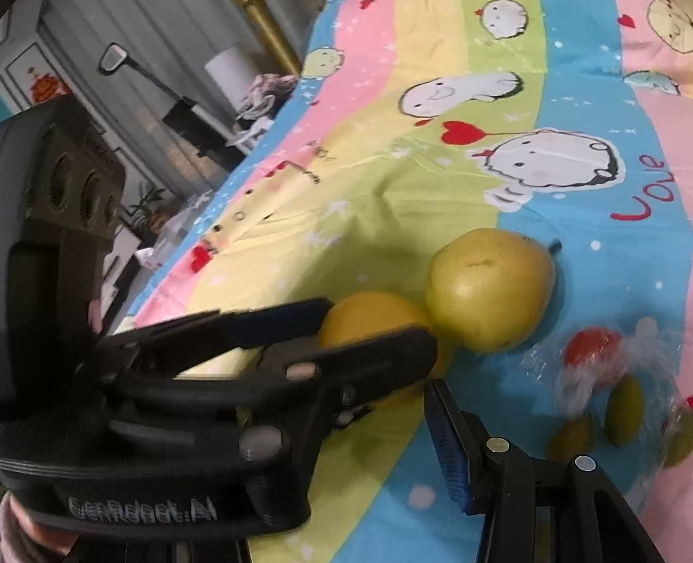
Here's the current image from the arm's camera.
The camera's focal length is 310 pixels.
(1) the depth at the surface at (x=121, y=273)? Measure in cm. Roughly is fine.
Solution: It's about 170cm away.
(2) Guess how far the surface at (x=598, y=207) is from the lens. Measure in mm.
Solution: Roughly 123mm.
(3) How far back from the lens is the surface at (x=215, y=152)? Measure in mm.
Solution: Its depth is about 1218mm.
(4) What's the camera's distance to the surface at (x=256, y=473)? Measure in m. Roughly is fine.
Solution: Approximately 0.04m.
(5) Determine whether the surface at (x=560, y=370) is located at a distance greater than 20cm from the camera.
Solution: nope
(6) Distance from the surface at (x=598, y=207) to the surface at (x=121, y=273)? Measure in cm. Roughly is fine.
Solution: It comes to 229cm.
